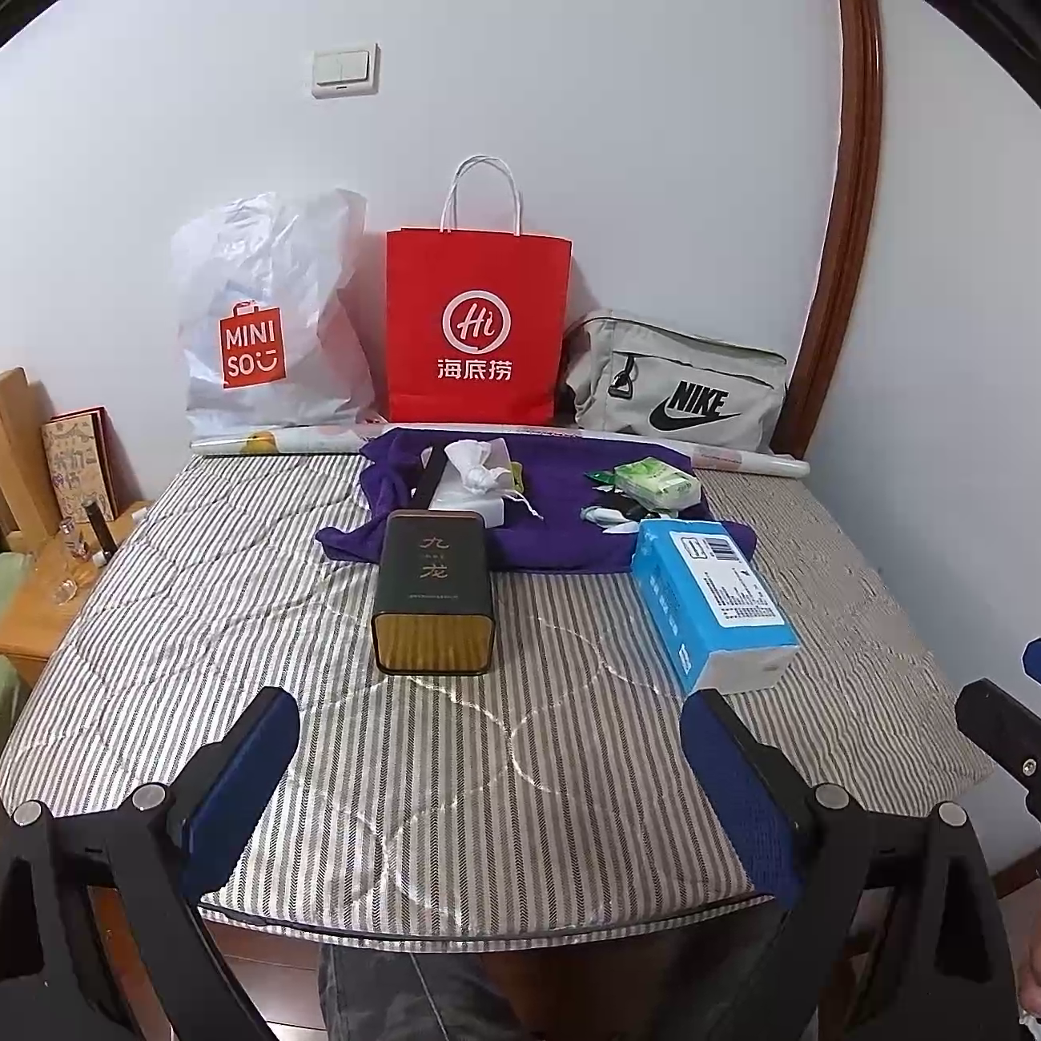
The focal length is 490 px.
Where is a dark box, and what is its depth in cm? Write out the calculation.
Pixel: (432, 590)
Endpoints: (375, 591), (491, 591)
Span in the image = 491 - 375 = 116 px
Actual span ≈ 7.7 cm
Distance = focal length · actual span / span in the image = 490 · 7.7 / 116 = 32.5 cm
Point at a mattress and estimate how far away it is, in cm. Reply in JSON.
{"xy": [418, 769], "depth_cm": 28.9}
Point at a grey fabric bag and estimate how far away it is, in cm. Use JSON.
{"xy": [674, 385], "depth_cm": 61.0}
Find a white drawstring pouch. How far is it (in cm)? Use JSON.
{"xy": [473, 480], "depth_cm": 44.3}
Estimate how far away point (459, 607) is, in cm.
31.5
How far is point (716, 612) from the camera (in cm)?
33.2
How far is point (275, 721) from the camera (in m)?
0.095
